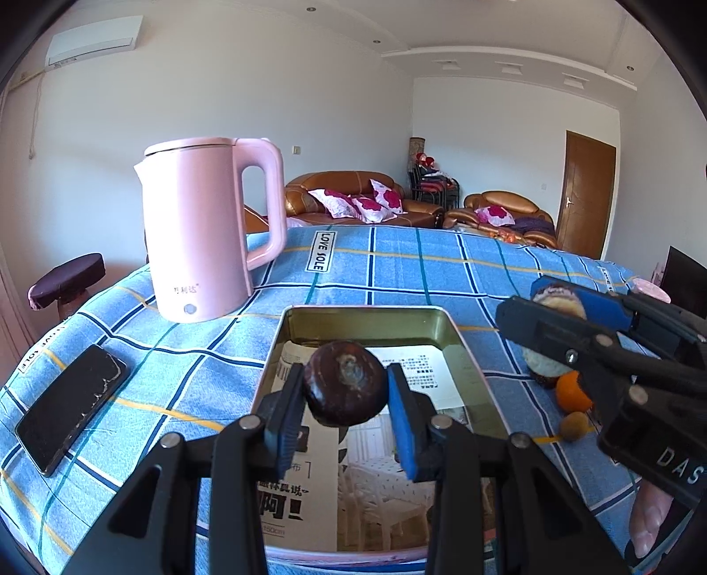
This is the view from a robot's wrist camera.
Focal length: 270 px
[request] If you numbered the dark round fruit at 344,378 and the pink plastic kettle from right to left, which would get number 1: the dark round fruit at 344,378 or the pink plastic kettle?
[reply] the dark round fruit
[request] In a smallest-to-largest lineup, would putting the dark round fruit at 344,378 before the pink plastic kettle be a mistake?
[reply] no
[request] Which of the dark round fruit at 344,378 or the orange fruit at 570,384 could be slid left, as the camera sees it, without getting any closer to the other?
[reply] the dark round fruit
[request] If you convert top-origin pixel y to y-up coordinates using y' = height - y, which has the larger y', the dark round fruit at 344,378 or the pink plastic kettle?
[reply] the pink plastic kettle
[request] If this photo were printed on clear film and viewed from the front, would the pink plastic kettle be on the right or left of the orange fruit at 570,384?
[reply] left
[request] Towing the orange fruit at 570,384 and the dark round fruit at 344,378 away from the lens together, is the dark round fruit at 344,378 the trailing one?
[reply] yes
